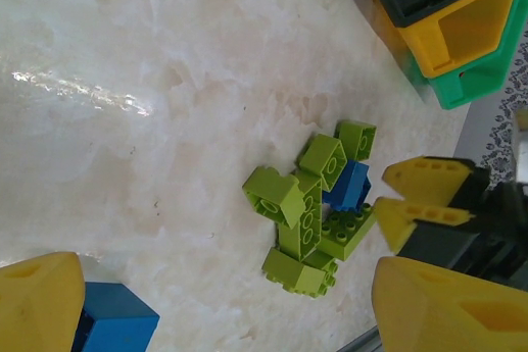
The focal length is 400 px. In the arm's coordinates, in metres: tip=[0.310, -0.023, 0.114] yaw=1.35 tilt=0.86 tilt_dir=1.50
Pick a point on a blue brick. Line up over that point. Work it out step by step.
Blue brick: pixel (114, 324)
Where the gripper would land: (33, 159)
Error right in the image: about 0.010 m
Error up in the image: about -0.072 m
Image right, in the arm's axes = (cos(yaw), sin(yaw)) = (cos(1.35), sin(1.35)) = (0.219, 0.976)
Image up, in the arm's axes = (-sin(yaw), cos(yaw)) = (-0.976, 0.219)
Move = error right * image right + error up * image up = 0.010 * (0.219, 0.976) + (-0.072) * (-0.976, 0.219) = (0.072, -0.006) m
New position = tip + move = (0.310, -0.023) + (0.072, -0.006) = (0.382, -0.029) m
Length of the move = sqrt(0.072^2 + (-0.006)^2) = 0.072 m
Lined up already (within 0.02 m)? 0.072 >= 0.02, so no
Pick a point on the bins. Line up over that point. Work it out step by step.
Bins: pixel (469, 33)
Where the gripper would land: (33, 159)
Error right in the image: about 0.408 m
Error up in the image: about 0.022 m
Image right, in the arm's axes = (cos(yaw), sin(yaw)) = (cos(1.35), sin(1.35)) = (0.219, 0.976)
Image up, in the arm's axes = (-sin(yaw), cos(yaw)) = (-0.976, 0.219)
Move = error right * image right + error up * image up = 0.408 * (0.219, 0.976) + 0.022 * (-0.976, 0.219) = (0.068, 0.403) m
New position = tip + move = (0.310, -0.023) + (0.068, 0.403) = (0.378, 0.380) m
Length of the move = sqrt(0.068^2 + 0.403^2) = 0.409 m
Lined up already (within 0.02 m)? 0.409 >= 0.02, so no
